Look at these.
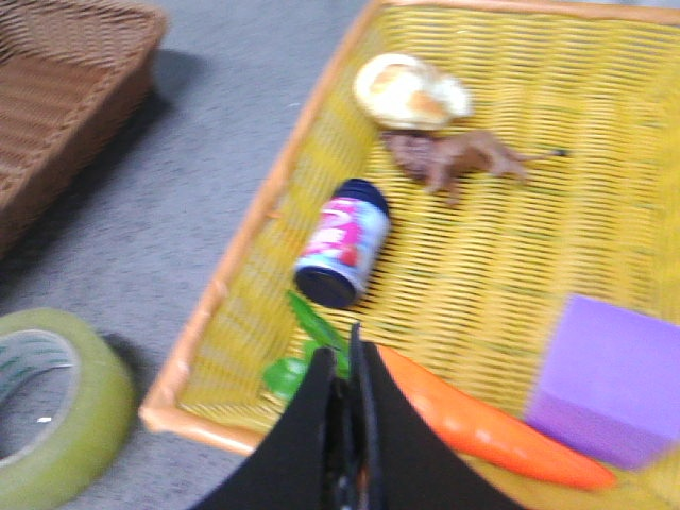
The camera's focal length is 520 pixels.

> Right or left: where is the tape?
Left.
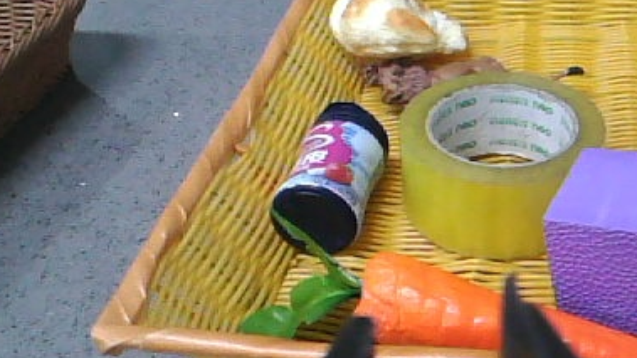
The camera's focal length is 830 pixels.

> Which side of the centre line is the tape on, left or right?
Right.
